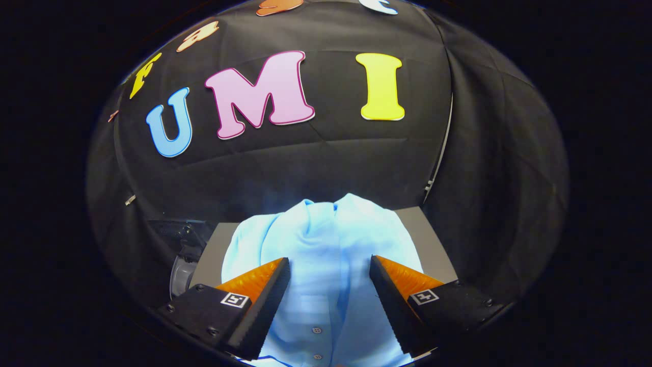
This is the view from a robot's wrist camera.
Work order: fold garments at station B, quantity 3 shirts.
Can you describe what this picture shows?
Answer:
A gripper with two black and orange fingers is positioned over a light blue garment, with colourful letters on a black fabric backdrop behind it.
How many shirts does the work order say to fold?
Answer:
The work order says to fold 3 shirts.
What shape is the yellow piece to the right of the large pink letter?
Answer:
It is shaped like a capital letter I.
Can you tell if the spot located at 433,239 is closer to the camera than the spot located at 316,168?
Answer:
Yep
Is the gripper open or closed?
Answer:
It is open.
